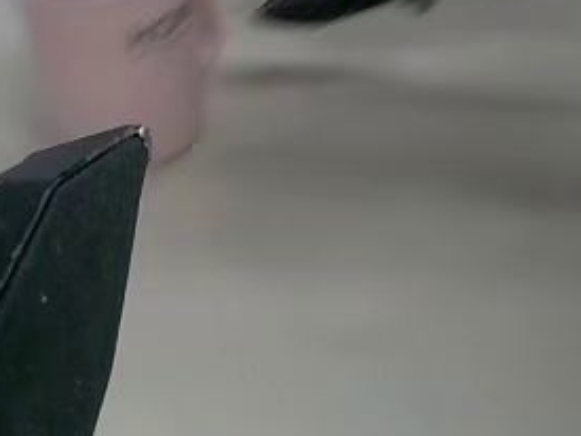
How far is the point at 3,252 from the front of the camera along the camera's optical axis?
7.3 centimetres

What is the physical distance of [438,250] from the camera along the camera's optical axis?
0.371m

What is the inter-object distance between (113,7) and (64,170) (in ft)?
0.936

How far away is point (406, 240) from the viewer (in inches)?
14.80

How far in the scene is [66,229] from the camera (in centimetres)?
8.1

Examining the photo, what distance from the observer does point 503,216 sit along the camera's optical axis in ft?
1.254

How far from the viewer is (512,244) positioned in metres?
0.371

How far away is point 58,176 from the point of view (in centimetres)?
8.2

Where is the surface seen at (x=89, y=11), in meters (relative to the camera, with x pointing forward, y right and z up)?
(0.351, -0.084, 0.087)

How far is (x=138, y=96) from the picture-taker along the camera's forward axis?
1.264 ft

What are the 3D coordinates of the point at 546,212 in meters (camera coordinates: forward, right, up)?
(0.383, 0.119, 0.003)

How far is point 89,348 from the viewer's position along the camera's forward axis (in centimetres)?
8.7

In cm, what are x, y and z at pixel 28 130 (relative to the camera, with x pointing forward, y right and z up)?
(44.7, -13.6, 4.7)
